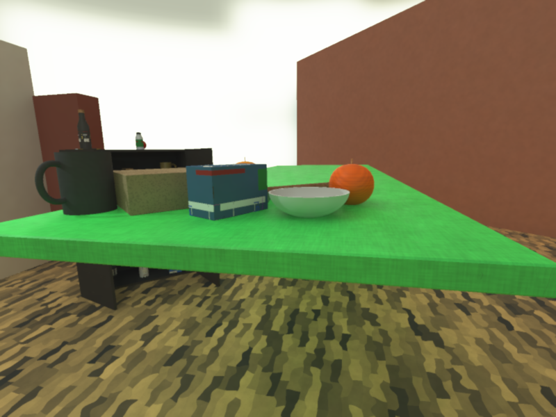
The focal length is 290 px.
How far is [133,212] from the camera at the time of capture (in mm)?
469

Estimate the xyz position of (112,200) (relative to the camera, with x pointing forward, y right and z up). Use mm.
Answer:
(516, -290, 14)

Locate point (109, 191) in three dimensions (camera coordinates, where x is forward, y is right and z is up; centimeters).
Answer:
(50.7, -29.1, 2.9)

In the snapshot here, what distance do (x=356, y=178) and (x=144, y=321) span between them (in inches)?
53.38

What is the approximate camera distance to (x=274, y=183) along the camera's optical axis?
0.922 metres

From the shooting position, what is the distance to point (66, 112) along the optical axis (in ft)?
6.779

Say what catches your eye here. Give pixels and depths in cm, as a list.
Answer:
- mug (80, 182): 47.3 cm
- bowl (308, 203): 40.0 cm
- box (226, 190): 43.5 cm

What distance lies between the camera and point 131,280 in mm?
1862

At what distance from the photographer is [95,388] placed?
1020mm

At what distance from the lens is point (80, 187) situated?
18.68 inches

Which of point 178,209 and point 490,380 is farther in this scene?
point 490,380

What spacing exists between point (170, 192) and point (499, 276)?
456mm

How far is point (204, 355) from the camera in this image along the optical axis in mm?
1176

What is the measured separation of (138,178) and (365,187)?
1.218ft

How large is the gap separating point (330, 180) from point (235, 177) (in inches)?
6.98

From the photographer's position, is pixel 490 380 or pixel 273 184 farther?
pixel 490 380

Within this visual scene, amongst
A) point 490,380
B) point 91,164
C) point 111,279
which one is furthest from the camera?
point 111,279

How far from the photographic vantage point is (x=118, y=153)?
1905 mm
